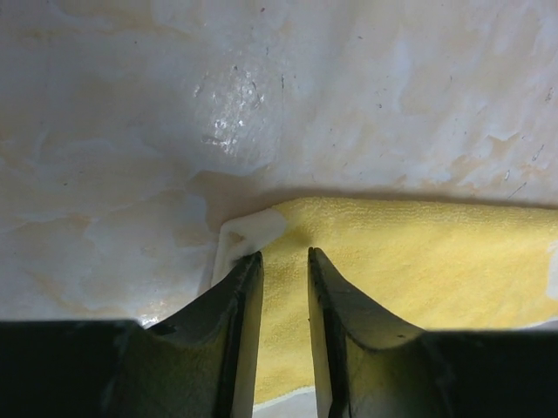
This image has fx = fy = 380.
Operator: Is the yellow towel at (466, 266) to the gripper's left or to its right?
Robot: Right
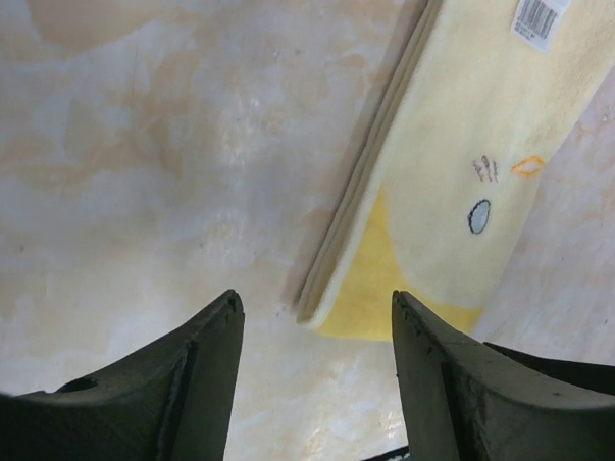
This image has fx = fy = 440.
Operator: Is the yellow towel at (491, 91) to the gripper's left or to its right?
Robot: Right
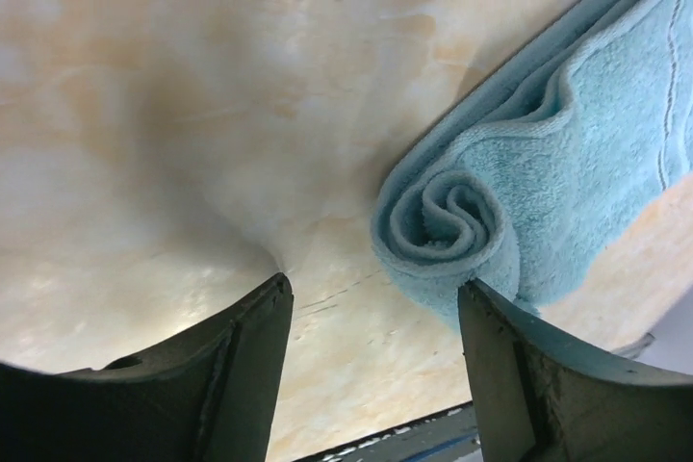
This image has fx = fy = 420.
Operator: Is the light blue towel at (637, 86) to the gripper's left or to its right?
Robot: Right
